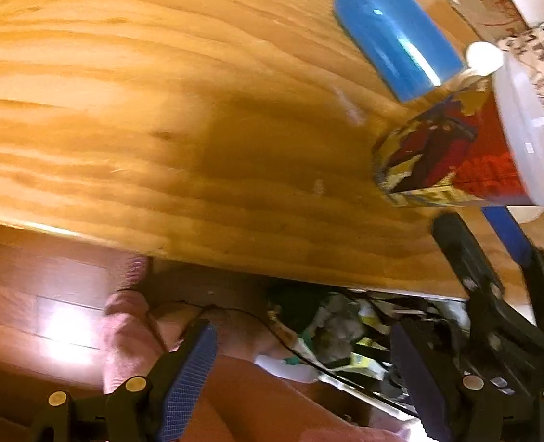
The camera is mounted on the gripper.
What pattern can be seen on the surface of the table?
Wavy wood grain
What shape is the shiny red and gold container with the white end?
It is roughly cylindrical, like a tub or can.
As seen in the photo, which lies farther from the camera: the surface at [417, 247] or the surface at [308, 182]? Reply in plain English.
Comparing how far the surface at [417, 247] and the surface at [308, 182] are from the camera, the farther is the surface at [417, 247].
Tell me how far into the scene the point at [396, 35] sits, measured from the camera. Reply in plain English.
In camera coordinates, the point at [396, 35] has a depth of 7 inches.
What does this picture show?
A tilted close-up looks down past the edge of a wooden table with a blue object and a shiny container on it, with a person's bare legs and some dark cables below and black gripper parts at the edges.
